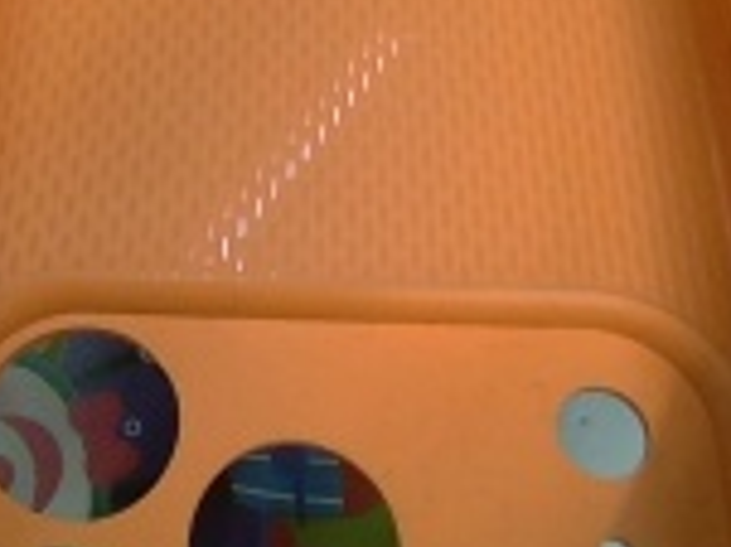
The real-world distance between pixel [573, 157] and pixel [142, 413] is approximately 0.077 meters.
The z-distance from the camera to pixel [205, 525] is 0.139 meters.
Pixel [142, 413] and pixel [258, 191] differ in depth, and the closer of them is pixel [258, 191].
